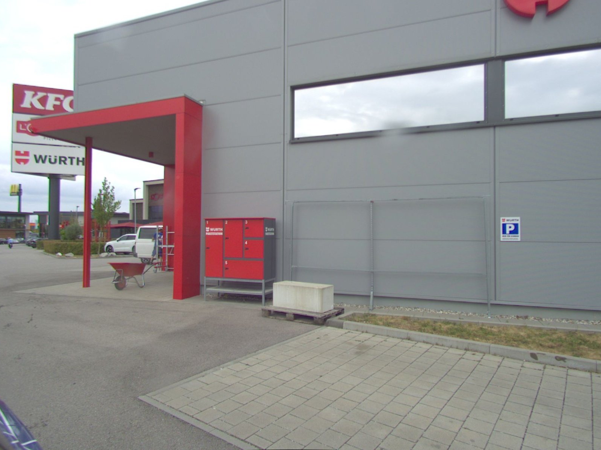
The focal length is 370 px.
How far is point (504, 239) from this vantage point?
21.2 feet

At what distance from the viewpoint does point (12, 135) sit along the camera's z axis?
44.4m

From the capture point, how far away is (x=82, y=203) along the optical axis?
33.3 ft

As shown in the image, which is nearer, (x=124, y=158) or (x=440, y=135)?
(x=440, y=135)

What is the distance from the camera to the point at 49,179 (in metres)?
46.9

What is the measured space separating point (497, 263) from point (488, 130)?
88.3 inches

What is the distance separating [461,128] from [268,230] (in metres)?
4.02

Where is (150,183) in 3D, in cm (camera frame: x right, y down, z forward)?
(-2201, -591, 5478)

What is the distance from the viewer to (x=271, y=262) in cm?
777

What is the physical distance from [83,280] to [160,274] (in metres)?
2.41

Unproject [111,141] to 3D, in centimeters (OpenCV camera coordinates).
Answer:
(-538, -231, 1061)

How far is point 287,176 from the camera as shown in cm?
782

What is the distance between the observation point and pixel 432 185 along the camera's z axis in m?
6.85

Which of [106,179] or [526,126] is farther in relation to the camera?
[106,179]

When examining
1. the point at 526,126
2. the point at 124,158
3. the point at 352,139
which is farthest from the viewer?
the point at 124,158

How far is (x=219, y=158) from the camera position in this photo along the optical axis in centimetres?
841

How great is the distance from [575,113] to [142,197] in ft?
186

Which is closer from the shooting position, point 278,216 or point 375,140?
point 375,140

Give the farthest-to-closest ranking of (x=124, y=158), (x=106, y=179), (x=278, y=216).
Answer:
(x=106, y=179) > (x=124, y=158) > (x=278, y=216)

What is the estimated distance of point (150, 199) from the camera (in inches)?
2177

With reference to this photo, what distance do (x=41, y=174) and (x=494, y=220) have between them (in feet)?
173

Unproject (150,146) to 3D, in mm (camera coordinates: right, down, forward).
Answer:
(-4474, -2272, 11098)

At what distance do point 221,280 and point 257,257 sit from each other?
96cm
